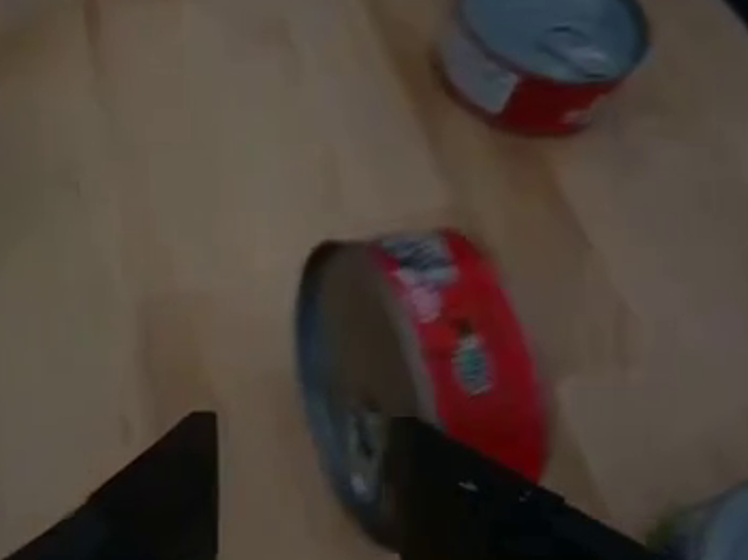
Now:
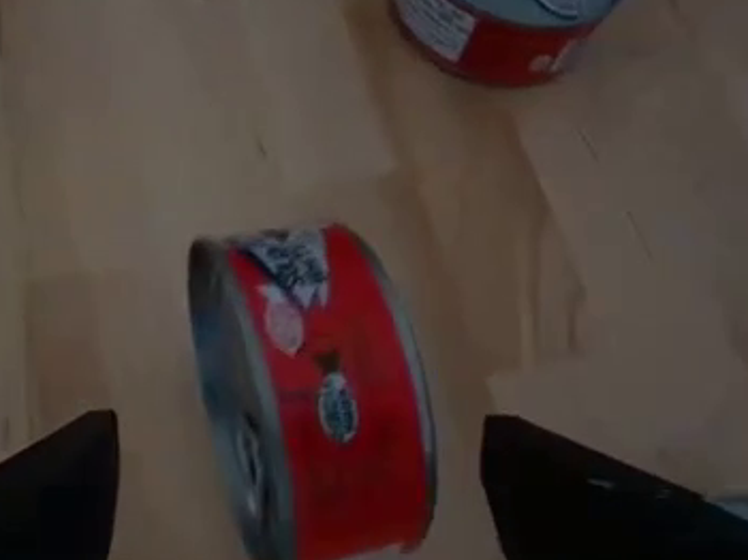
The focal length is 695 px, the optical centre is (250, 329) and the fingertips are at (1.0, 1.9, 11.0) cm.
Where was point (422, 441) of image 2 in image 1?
[537, 406]
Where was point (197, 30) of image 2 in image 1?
[271, 87]
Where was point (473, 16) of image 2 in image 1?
[516, 74]
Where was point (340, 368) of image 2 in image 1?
[473, 333]
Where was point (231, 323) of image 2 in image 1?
[363, 307]
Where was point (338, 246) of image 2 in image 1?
[457, 242]
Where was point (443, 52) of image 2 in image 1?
[487, 106]
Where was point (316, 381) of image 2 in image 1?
[453, 344]
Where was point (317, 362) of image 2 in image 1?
[454, 327]
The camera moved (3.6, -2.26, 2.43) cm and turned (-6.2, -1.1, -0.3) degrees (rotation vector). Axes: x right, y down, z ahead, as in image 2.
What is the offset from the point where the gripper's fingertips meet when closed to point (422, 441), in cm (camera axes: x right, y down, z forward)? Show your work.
In image 1: (537, 406)
Lens distortion: small
Without the rotation = (537, 406) rotated by (6.2, 1.1, 0.3) degrees = (551, 332)
Disparity in x = 551 − 422 = 129 px
Pixels from centre = 551 − 250 = 301 px
Depth = (focal length × move right − pixels from centre × move ahead) ÷ disparity = (695 × 3.6 − 301 × 2.43) ÷ 129 = (2502 − 731.43) ÷ 129 = 1770.57 ÷ 129 = 13.7 cm
Right of the camera = (x − centre x) × depth ÷ focal length = (422 − 250) × 13.7 ÷ 695 = 3.4 cm
Down from the camera = (y − centre y) × depth ÷ focal length = (441 − 329) × 13.7 ÷ 695 = 2.2 cm
From the fingertips = (right, down, depth) − fingertips = (3.4, 2.2, 13.7) − (1.0, 1.9, 11.0) = (2.4, 0.3, 2.7) cm
Would the fingertips close on that exact spot? no
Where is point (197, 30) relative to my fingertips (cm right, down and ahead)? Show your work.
In image 1: (271, 87)
Lens distortion: small
Without the rotation = (271, 87) rotated by (6.2, 1.1, 0.3) degrees = (287, -1)
Disparity in x = 287 − 197 = 90 px
Pixels from centre = 287 − 250 = 37 px
Depth = (focal length × move right − pixels from centre × move ahead) ÷ disparity = (695 × 3.6 − 37 × 2.43) ÷ 90 = (2502 − 89.91) ÷ 90 = 2412.09 ÷ 90 = 26.8 cm
Right of the camera = (x − centre x) × depth ÷ focal length = (197 − 250) × 26.8 ÷ 695 = -2.0 cm
Down from the camera = (y − centre y) × depth ÷ focal length = (30 − 329) × 26.8 ÷ 695 = -11.5 cm
From the fingertips = (right, down, depth) − fingertips = (-2.0, -11.5, 26.8) − (1.0, 1.9, 11.0) = (-3.0, -13.4, 15.8) cm
Would the fingertips close on that exact spot? no
